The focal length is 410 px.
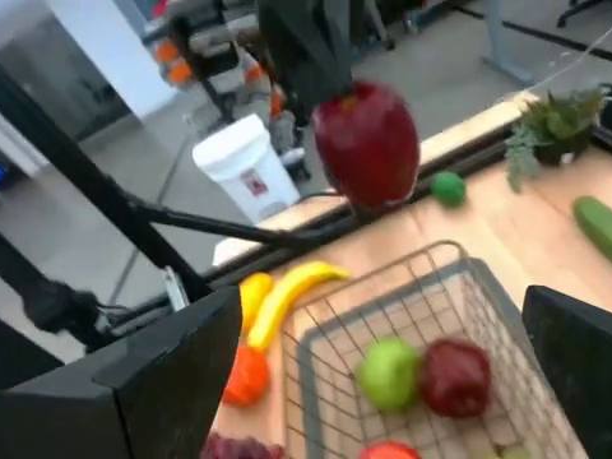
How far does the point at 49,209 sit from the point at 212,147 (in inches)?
162.60

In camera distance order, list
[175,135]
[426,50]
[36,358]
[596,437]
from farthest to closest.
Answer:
1. [175,135]
2. [426,50]
3. [36,358]
4. [596,437]

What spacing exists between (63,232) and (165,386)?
5.171 meters

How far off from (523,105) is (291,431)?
69.8 centimetres

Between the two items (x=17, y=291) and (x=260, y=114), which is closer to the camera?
(x=17, y=291)

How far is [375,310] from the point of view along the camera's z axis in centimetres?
58.1

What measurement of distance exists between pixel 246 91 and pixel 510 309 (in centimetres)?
260.8

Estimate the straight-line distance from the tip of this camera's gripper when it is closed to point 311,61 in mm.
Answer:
203

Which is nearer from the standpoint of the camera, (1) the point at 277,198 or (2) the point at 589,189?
(2) the point at 589,189

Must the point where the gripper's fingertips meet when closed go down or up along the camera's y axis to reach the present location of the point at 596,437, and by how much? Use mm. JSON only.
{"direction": "down", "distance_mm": 22}

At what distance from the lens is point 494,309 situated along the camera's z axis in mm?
486

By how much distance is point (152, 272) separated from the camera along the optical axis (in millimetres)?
2939

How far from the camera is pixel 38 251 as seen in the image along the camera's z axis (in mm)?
4494

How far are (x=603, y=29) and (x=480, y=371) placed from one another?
3005 millimetres

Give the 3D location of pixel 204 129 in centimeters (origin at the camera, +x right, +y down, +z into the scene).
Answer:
(-64.5, -64.4, 272.0)

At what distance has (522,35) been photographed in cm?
292.7

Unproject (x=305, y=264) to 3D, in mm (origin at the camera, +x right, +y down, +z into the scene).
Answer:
(0, 58, 687)

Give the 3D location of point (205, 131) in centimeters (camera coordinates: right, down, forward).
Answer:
(-64.0, -63.0, 273.2)

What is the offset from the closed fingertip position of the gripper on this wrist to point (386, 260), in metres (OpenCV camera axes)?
(0.109, 0.030, 0.538)

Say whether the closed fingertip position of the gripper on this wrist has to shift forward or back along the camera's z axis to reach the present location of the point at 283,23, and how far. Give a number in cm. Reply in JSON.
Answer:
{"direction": "forward", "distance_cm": 15.4}

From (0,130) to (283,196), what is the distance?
4683 millimetres

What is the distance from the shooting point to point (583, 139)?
0.562 metres

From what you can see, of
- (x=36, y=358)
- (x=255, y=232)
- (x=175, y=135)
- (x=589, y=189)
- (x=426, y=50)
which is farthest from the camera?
(x=175, y=135)

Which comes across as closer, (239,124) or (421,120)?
(239,124)

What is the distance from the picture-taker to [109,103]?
5.581 metres

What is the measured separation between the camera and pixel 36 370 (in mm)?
2245

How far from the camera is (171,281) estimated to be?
2.454 feet
